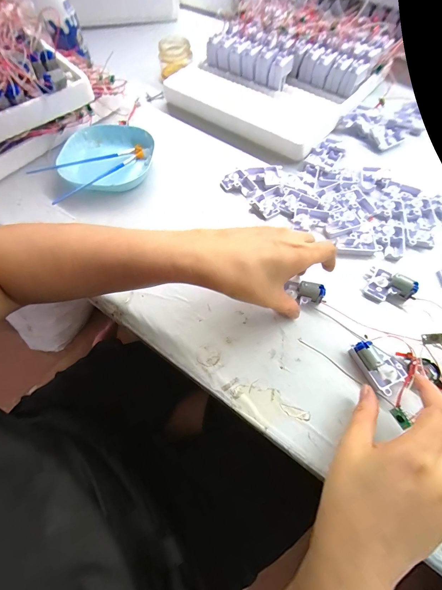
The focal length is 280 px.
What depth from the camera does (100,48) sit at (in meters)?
0.665

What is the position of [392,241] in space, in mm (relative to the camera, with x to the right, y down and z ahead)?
(211, -66, 344)

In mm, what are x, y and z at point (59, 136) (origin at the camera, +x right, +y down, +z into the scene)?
(-250, -246, 427)

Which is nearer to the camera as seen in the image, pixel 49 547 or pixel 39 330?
pixel 49 547

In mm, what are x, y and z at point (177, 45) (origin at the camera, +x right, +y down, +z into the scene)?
(-80, -466, 516)

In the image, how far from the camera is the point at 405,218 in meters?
0.362

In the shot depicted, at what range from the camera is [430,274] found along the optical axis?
33.5 centimetres

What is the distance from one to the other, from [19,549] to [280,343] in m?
0.248

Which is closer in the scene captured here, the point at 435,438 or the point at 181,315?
the point at 435,438

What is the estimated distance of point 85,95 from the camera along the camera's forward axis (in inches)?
15.99

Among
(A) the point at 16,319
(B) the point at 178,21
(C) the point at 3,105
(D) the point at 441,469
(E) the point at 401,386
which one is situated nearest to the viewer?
(D) the point at 441,469

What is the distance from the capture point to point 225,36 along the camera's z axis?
49.0cm

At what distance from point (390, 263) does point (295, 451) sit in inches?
9.63

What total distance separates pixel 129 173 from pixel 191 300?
0.242m

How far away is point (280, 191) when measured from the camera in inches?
15.16

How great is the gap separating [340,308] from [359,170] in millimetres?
231

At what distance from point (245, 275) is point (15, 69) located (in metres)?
0.430

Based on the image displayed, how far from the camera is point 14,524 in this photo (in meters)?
0.181

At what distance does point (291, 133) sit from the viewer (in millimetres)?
483

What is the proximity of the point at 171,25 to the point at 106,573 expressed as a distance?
40.32 inches

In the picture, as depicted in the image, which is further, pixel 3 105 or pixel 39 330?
pixel 39 330

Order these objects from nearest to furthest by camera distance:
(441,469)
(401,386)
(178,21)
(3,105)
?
(441,469)
(401,386)
(3,105)
(178,21)

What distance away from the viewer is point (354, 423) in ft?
0.745
